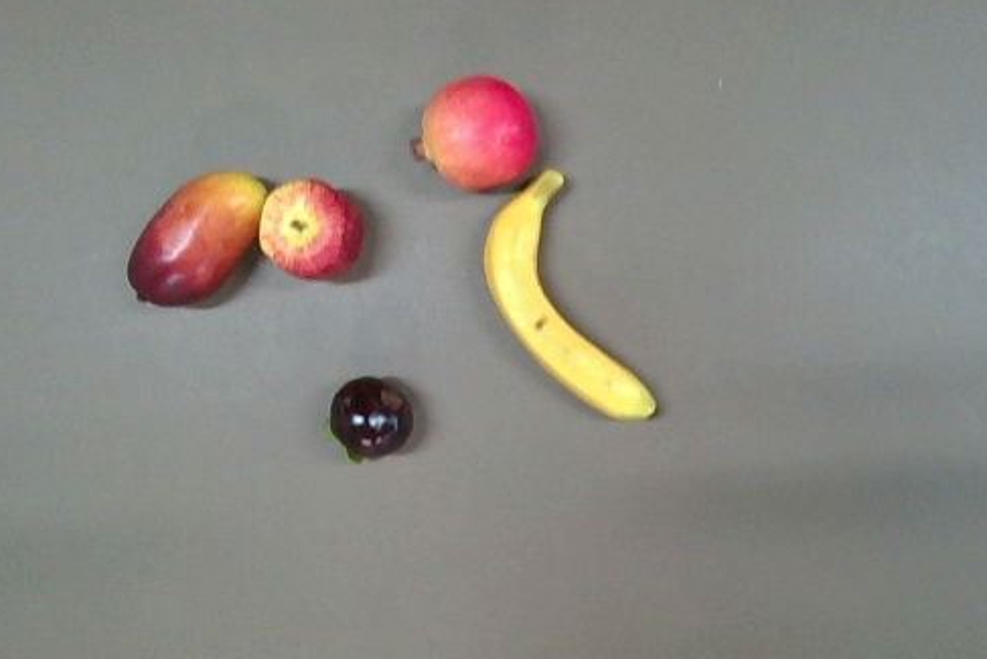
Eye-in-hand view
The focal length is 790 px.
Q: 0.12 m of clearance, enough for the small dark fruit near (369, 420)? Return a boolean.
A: True
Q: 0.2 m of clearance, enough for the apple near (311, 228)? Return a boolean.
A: True
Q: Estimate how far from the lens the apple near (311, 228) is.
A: Roughly 0.535 m
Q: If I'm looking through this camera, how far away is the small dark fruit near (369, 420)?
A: Roughly 0.560 m
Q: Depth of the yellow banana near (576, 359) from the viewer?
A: Roughly 0.558 m
